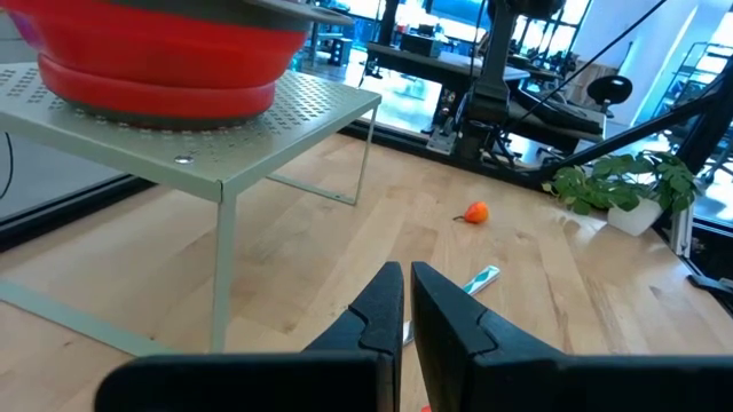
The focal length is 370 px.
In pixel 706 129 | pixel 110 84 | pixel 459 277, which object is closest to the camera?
pixel 110 84

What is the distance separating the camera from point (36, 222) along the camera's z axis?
336 millimetres

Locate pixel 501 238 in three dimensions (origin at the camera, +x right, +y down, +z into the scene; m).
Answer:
(0.183, 0.040, 0.515)

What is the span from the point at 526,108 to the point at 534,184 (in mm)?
491

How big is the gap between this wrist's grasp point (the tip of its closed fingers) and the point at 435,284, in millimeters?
23

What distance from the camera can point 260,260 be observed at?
1.213 ft

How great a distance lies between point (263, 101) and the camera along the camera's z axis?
253mm

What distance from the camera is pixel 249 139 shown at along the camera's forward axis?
235 mm

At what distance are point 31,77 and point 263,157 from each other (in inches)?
7.26

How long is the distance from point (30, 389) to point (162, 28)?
0.227 metres

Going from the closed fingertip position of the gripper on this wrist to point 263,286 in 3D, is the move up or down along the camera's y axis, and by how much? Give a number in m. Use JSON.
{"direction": "down", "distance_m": 0.051}

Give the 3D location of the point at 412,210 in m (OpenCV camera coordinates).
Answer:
(0.063, 0.000, 0.536)

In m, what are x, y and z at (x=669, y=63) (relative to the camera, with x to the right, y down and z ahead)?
(3.145, -1.535, 3.843)

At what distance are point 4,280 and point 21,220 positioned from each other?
0.228 feet

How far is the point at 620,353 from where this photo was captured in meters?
0.356

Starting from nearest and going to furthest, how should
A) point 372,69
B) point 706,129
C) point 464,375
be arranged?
1. point 464,375
2. point 706,129
3. point 372,69

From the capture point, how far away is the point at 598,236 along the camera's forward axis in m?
0.585

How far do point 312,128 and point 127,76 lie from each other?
0.121 meters

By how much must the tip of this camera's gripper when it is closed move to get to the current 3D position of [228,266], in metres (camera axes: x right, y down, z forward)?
(-0.090, 0.013, 0.100)

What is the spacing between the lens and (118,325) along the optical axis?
0.272 m

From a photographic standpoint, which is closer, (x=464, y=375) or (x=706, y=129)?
(x=464, y=375)

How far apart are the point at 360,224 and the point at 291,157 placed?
0.235 metres

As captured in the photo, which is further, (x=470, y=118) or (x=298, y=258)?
(x=470, y=118)

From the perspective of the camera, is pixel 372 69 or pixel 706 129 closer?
pixel 706 129

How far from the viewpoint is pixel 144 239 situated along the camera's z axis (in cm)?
36.3

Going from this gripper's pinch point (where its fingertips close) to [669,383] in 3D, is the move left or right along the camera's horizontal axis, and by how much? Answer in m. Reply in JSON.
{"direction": "right", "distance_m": 0.019}

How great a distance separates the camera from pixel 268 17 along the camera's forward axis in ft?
0.623
